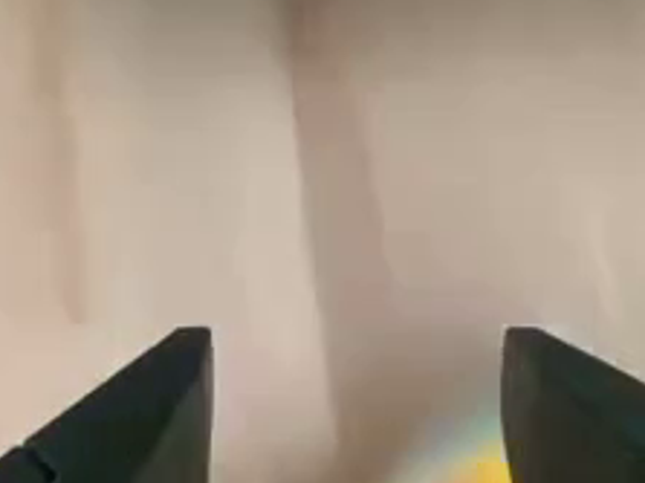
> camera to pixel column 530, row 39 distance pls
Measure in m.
0.193
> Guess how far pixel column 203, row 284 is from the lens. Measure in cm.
18.8
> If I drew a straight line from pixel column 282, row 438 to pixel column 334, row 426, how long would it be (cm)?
1.0
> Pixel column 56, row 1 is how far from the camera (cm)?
20.2
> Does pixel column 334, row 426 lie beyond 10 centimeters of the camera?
Yes.
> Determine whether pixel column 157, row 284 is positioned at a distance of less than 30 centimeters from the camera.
Yes.
